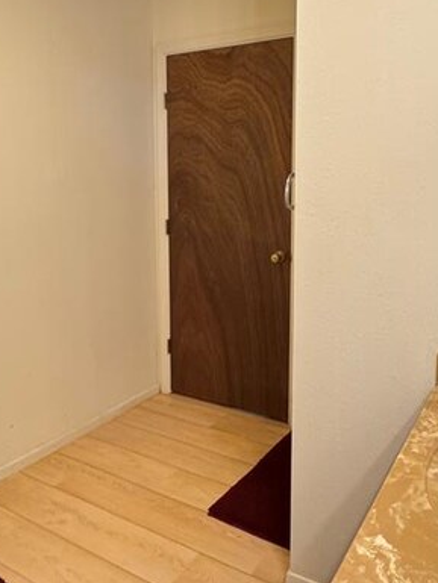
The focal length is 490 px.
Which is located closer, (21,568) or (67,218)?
(21,568)

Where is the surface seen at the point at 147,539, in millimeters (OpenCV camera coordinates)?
(-264, 935, 2029)

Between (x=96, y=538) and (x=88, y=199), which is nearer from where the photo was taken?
(x=96, y=538)

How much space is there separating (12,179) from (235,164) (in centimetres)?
116

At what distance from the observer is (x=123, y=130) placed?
2.73 meters

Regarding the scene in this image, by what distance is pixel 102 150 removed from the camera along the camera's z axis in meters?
2.63

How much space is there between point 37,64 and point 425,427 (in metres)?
2.20

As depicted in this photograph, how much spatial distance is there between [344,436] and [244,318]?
142cm

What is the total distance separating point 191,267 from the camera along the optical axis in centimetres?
303

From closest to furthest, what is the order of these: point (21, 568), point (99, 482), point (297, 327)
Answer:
point (297, 327) < point (21, 568) < point (99, 482)

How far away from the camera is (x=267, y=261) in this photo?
2.73m

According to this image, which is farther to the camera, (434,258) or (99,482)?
(99,482)

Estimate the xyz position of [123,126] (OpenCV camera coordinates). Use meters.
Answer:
(-0.54, -0.97, 2.73)

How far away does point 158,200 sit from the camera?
305 cm

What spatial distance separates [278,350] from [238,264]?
54 cm

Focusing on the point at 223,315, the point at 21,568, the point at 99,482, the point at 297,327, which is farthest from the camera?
the point at 223,315

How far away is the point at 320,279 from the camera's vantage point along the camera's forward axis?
1458 mm

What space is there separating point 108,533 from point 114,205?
63.5 inches

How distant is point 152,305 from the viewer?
10.4 ft

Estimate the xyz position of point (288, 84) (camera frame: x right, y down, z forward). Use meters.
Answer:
(0.38, -1.12, 2.44)

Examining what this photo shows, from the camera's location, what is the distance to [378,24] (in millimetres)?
1214

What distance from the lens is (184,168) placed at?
2896mm

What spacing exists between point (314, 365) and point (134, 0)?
92.7 inches
